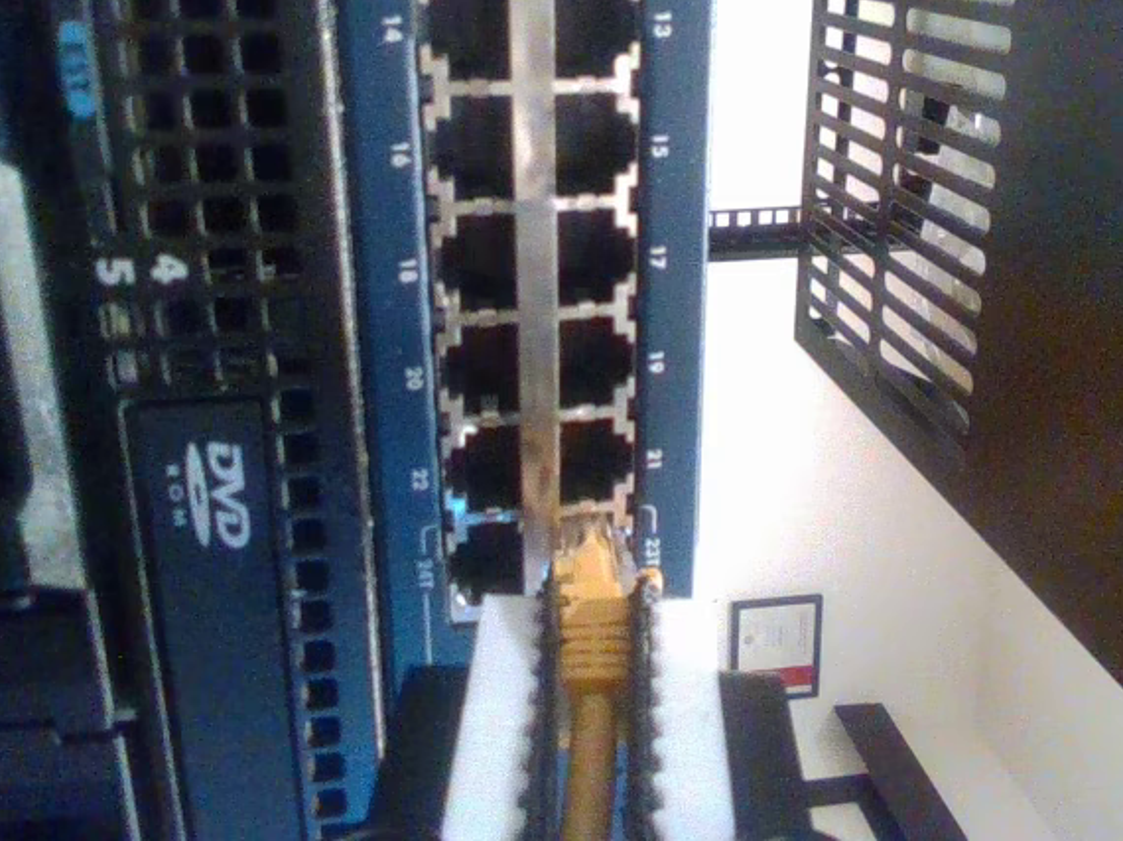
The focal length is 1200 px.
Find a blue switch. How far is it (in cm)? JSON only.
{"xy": [387, 290], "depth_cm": 14.7}
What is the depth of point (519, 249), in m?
0.149
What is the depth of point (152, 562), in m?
0.144
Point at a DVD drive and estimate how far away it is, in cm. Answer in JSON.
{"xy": [219, 587], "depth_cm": 14.7}
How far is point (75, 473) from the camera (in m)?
0.138
